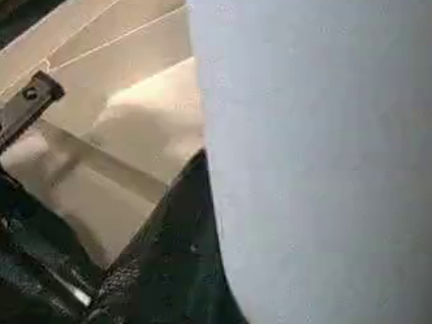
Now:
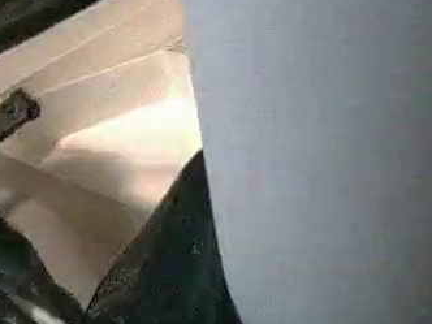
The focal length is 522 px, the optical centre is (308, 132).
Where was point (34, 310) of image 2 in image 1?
[75, 291]
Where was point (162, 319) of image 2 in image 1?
on the gripper
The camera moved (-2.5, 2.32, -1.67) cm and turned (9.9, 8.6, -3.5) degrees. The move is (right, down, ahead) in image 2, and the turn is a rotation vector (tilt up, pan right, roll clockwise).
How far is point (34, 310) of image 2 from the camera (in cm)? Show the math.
Match in image 1: (75, 291)
Lens distortion: small
With the camera's turn undone = (75, 291) rotated by (-9.9, -8.6, 3.5) degrees = (-63, 396)
Disparity in x = -63 - 34 = -97 px
Pixels from centre = -63 - 308 = -371 px
Depth = (focal length * move right - pixels from centre * move ahead) / disparity = (522 * (-2.5) - (-371) * (-1.67)) / (-97) = (-1305 - 619.57) / (-97) = -1924.57 / (-97) = 19.8 cm
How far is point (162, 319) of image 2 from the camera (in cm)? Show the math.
Match in image 1: it moves with the camera, so can't triangulate
Depth ~ 5.9 cm
